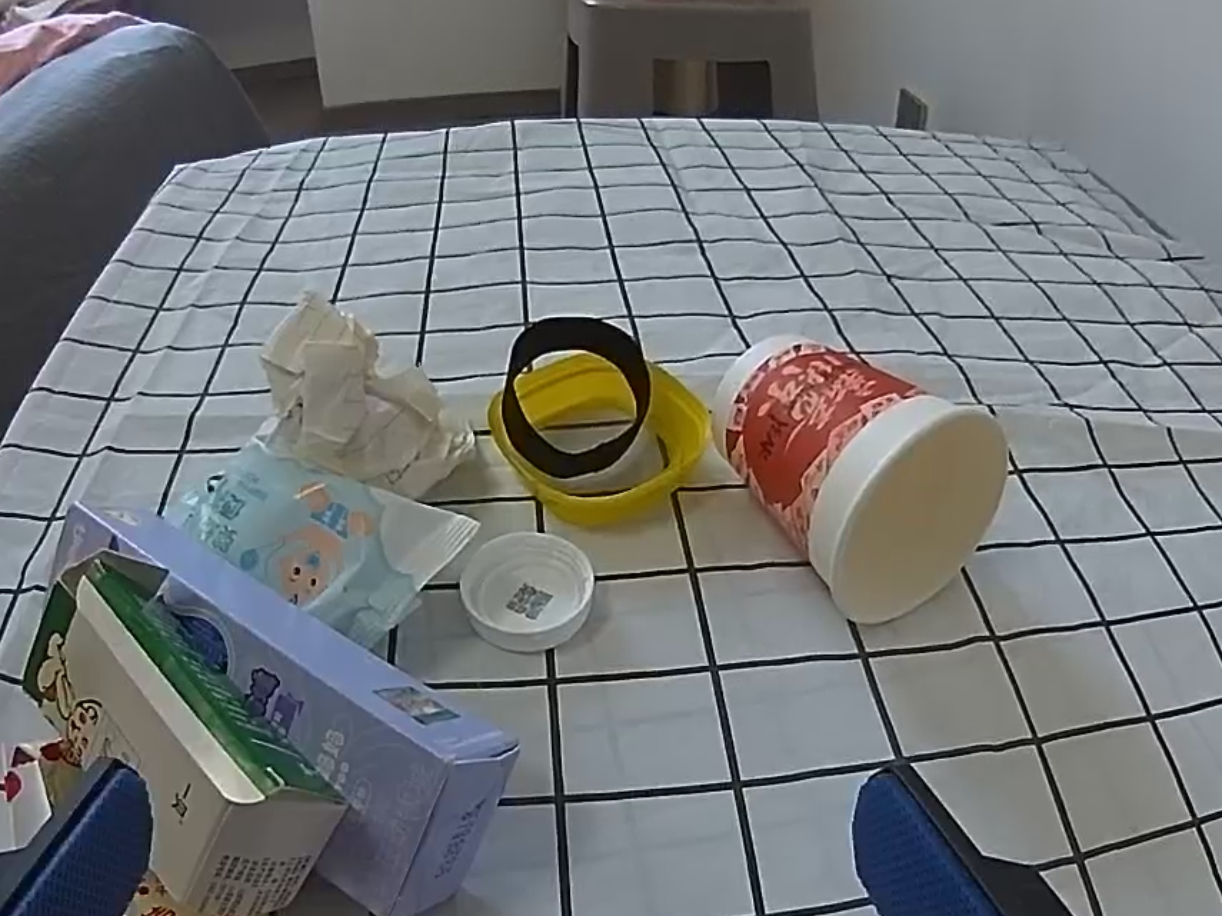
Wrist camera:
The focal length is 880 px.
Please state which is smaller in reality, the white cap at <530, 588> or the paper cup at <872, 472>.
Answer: The white cap.
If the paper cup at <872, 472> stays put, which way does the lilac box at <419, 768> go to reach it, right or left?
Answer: Right.
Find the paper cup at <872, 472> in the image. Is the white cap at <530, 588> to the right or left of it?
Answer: Left.
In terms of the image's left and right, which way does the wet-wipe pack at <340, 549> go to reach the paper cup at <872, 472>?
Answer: Right.
